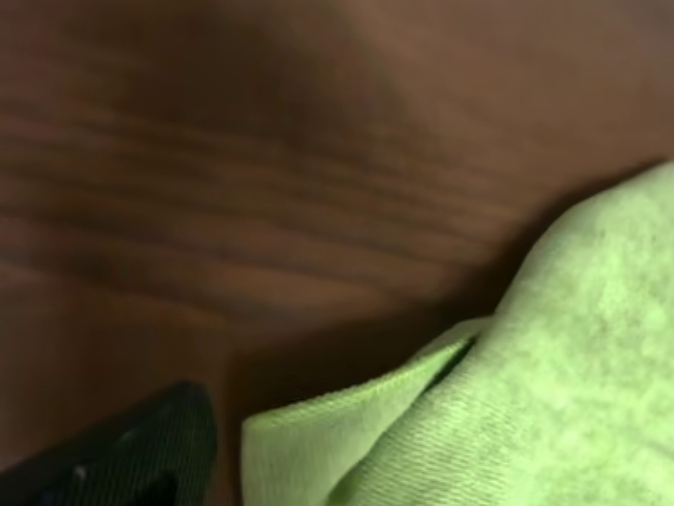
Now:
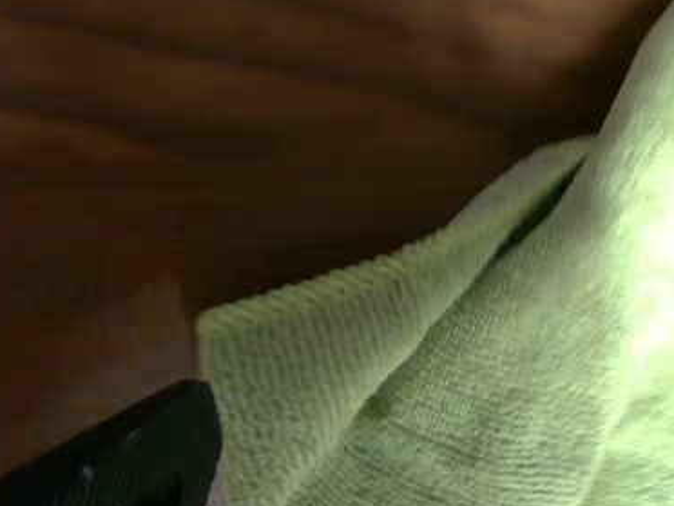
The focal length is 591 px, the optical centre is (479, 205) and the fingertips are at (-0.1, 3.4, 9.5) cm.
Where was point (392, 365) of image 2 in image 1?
[355, 460]
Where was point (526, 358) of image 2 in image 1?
[442, 459]
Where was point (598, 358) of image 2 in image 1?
[493, 465]
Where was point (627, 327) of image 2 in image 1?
[516, 446]
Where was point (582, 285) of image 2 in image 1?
[480, 412]
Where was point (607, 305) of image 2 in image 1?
[499, 428]
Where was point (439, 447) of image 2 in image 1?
out of view
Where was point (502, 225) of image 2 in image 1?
[430, 369]
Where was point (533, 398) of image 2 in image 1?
[447, 488]
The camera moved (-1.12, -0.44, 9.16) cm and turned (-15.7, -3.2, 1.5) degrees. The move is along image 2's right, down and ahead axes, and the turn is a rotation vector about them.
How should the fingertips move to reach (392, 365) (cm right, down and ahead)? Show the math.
Match in image 1: (355, 460)
Lens distortion: small
With the camera's turn undone = (355, 460) rotated by (15.7, 3.2, -1.5) degrees = (401, 285)
Disparity in y = 285 − 365 = -80 px
Pixels from centre = 285 − 205 = 80 px
Depth = (focal length × move down − pixels from centre × move ahead) ÷ disparity = (591 × (-0.44) − 80 × 9.16) ÷ (-80) = (-260.04 − 732.8) ÷ (-80) = -992.84 ÷ (-80) = 12.4 cm
Right of the camera = (x − centre x) × depth ÷ focal length = (392 − 479) × 12.4 ÷ 591 = -1.8 cm
Down from the camera = (y − centre y) × depth ÷ focal length = (365 − 205) × 12.4 ÷ 591 = 3.4 cm
From the fingertips = (right, down, depth) − fingertips = (-1.8, 3.4, 12.4) − (-0.1, 3.4, 9.5) = (-1.7, 0.0, 2.9) cm
Is that point where the fingertips would close? no
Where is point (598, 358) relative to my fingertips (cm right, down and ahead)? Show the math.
Match in image 1: (493, 465)
Lens distortion: small
With the camera's turn undone = (493, 465) rotated by (15.7, 3.2, -1.5) degrees = (528, 288)
Disparity in x = 528 − 598 = -70 px
Pixels from centre = 528 − 479 = 49 px
Depth = (focal length × move right − pixels from centre × move ahead) ÷ disparity = (591 × (-1.12) − 49 × 9.16) ÷ (-70) = (-661.92 − 448.84) ÷ (-70) = -1110.76 ÷ (-70) = 15.9 cm
Right of the camera = (x − centre x) × depth ÷ focal length = (598 − 479) × 15.9 ÷ 591 = 3.2 cm
Down from the camera = (y − centre y) × depth ÷ focal length = (358 − 205) × 15.9 ÷ 591 = 4.1 cm
From the fingertips = (right, down, depth) − fingertips = (3.2, 4.1, 15.9) − (-0.1, 3.4, 9.5) = (3.3, 0.7, 6.4) cm
Is that point where the fingertips would close? no
